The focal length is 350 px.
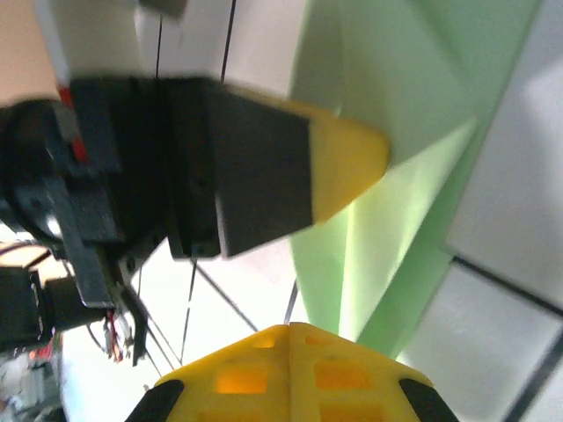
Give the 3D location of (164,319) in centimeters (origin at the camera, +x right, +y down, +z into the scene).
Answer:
(-10.8, 9.7, 31.9)

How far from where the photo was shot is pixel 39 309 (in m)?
0.350

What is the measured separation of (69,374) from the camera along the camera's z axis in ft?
2.465

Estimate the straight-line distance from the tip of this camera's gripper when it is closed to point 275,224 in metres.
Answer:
0.040

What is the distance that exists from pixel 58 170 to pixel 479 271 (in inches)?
5.13

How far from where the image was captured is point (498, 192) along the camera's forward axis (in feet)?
0.353

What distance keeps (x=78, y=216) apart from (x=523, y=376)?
14.0cm

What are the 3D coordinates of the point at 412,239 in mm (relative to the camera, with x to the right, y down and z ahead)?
(49, 9, 131)

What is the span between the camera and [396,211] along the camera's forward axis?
0.134 metres

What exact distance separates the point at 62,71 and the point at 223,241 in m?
0.069

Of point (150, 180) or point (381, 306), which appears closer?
point (150, 180)

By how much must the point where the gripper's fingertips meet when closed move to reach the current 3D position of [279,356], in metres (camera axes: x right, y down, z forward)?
(-0.002, -0.005, -0.021)

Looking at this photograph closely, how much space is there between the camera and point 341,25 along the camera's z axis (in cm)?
14.5

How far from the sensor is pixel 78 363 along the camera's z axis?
25.99 inches

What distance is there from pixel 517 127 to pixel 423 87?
34 millimetres

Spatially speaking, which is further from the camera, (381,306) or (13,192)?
(381,306)

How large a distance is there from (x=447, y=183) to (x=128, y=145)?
10.2 centimetres

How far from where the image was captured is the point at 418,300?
0.430 feet

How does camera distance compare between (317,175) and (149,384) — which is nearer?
(317,175)

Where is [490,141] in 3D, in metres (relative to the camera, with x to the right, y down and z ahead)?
(0.066, -0.023, 0.108)

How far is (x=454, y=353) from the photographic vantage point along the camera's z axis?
0.122 meters

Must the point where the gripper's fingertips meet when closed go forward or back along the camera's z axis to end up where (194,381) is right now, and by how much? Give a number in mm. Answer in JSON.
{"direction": "back", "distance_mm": 29}

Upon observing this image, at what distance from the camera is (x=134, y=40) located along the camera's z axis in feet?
0.361

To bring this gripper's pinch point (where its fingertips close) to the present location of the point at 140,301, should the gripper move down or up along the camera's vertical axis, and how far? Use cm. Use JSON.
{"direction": "down", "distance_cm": 5.8}

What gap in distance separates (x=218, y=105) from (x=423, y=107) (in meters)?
0.072

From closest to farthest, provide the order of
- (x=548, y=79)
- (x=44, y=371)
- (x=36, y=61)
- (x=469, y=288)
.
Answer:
1. (x=548, y=79)
2. (x=469, y=288)
3. (x=36, y=61)
4. (x=44, y=371)

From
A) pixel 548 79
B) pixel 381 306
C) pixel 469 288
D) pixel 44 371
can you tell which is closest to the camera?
pixel 548 79
